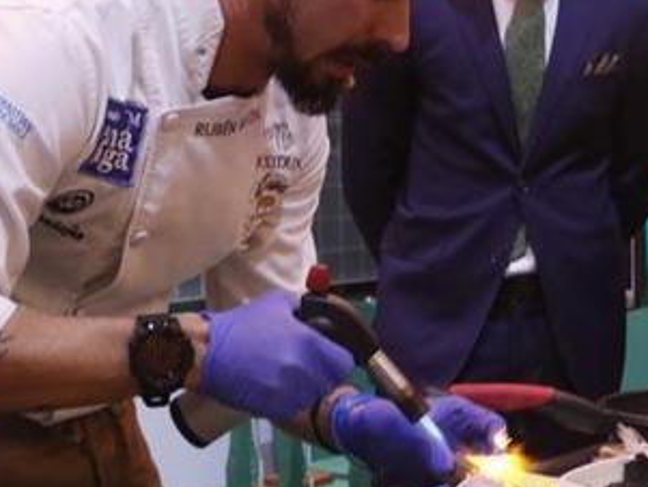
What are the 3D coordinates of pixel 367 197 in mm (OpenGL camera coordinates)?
(81, 86, -2656)

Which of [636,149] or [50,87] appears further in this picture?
[636,149]

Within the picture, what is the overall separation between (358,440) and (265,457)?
1776mm

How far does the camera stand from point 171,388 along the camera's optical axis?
1427 millimetres

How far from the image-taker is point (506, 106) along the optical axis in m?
2.48

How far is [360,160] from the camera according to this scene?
2.64m

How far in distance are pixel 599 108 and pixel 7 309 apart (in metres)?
1.43

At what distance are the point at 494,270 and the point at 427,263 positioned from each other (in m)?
0.12

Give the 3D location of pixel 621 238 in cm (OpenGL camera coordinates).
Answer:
(54, 1, -258)

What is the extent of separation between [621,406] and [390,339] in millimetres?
825

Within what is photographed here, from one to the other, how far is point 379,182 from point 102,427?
40.6 inches

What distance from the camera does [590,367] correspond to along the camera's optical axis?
99.9 inches

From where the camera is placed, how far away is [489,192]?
8.16ft

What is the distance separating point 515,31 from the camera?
2549 millimetres

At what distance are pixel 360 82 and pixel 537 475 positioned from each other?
1.15 m

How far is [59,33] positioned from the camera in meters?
1.46

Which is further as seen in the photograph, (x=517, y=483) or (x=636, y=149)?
(x=636, y=149)

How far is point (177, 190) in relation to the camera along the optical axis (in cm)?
163

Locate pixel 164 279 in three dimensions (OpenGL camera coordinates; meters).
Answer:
(-0.19, -0.04, -1.74)

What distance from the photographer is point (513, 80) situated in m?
2.52
